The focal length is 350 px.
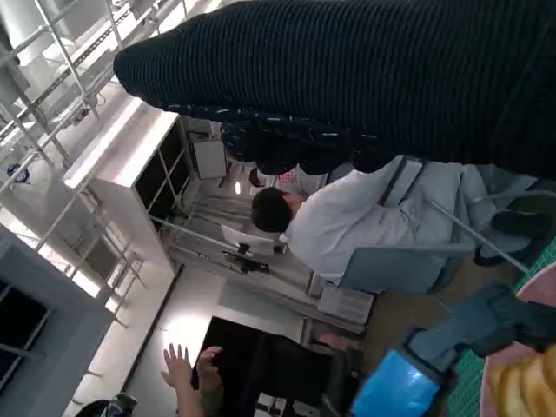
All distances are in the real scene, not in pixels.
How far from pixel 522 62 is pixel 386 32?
0.025 m

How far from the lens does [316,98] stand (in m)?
0.077

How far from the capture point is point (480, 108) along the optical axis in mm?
66

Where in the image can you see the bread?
[526,386]

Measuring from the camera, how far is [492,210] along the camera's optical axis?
1.225 meters

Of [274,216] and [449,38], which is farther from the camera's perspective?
[274,216]

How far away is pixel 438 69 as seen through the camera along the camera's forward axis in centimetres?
6.7

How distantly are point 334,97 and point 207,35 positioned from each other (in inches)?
1.36

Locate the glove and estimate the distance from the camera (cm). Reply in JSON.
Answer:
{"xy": [365, 78], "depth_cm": 7.3}

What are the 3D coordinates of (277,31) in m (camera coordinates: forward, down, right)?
(0.077, -0.039, 0.000)

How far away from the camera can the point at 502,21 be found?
61mm

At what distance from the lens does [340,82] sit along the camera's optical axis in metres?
0.075

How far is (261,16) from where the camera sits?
0.079 metres

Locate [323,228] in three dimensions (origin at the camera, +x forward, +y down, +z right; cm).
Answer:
(115.4, 7.1, 15.3)

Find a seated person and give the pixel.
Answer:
(347, 226)

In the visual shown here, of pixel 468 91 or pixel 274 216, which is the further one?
pixel 274 216

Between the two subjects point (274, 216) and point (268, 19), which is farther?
point (274, 216)

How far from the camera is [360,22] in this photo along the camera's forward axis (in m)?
0.072

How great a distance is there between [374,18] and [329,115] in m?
0.021
